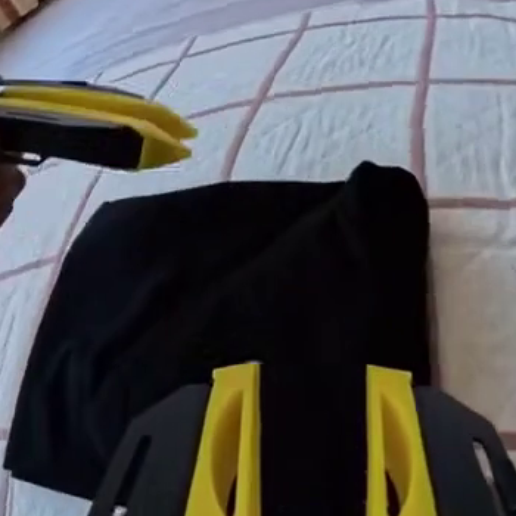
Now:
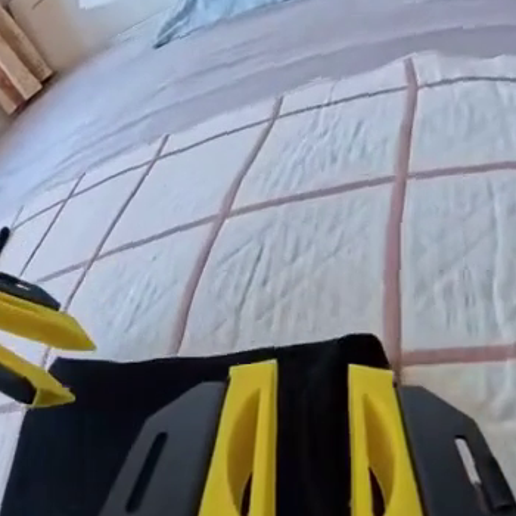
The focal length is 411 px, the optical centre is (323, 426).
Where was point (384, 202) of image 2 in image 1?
[409, 98]
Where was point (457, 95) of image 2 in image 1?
[472, 27]
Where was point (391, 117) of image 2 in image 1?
[414, 37]
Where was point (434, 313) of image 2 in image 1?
[453, 174]
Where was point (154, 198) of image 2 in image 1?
[186, 87]
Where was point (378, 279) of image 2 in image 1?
[405, 151]
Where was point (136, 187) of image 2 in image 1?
[164, 80]
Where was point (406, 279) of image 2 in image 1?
[429, 151]
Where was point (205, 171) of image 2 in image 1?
[238, 67]
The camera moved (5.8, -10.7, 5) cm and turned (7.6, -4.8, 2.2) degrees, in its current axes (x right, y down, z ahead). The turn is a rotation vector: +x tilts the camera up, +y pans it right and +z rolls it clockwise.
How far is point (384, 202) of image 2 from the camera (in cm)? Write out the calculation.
In image 1: (409, 98)
Lens distortion: too large to triangulate
Estimated depth ≈ 35.5 cm
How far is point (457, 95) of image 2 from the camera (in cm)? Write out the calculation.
In image 1: (472, 27)
Lens distortion: too large to triangulate
Estimated depth ≈ 39.5 cm
